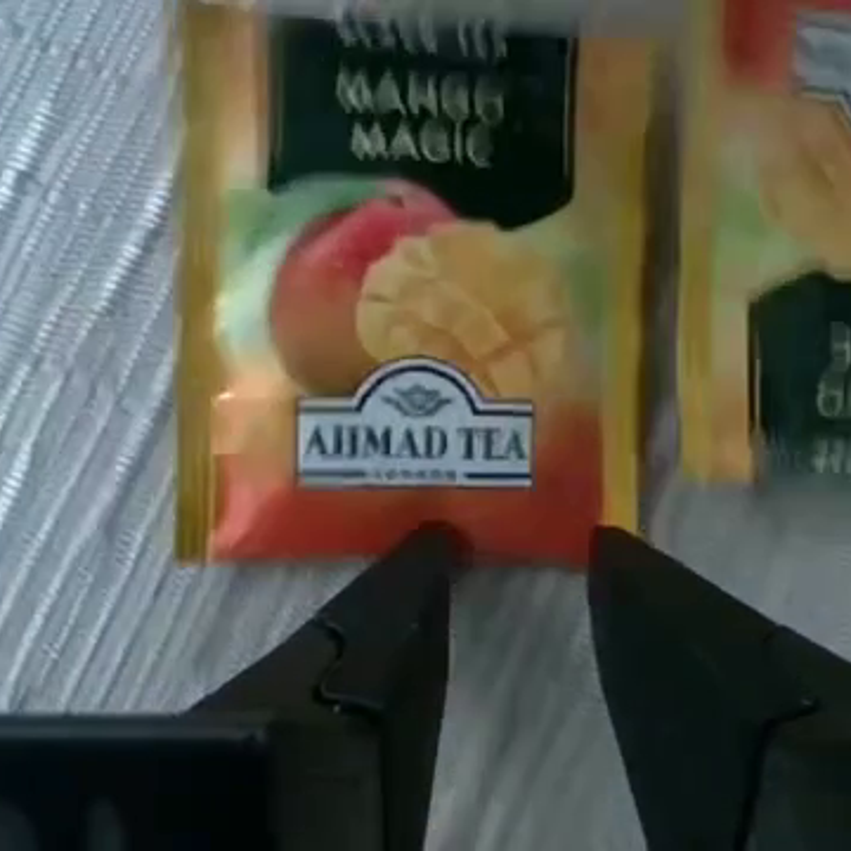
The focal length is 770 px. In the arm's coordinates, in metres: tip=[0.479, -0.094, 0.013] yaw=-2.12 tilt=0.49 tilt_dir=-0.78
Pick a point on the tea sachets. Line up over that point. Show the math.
Tea sachets: at (407, 308)
Where the gripper would land: (532, 565)
Gap right in the picture: about -0.017 m
Gap up in the picture: about 0.036 m
Picture right, in the arm's axes = (cos(yaw), sin(yaw)) = (cos(-2.12), sin(-2.12)) = (-0.522, -0.853)
Picture up, in the arm's axes = (-sin(yaw), cos(yaw)) = (0.853, -0.522)
Move = gap right * picture right + gap up * picture up = -0.017 * (-0.522, -0.853) + 0.036 * (0.853, -0.522) = (0.040, -0.004) m
New position = tip + move = (0.479, -0.094) + (0.040, -0.004) = (0.519, -0.098) m
Length of the move = sqrt(0.040^2 + (-0.004)^2) = 0.040 m
Lined up before moving (within 0.02 m)? 0.040 >= 0.02, so no
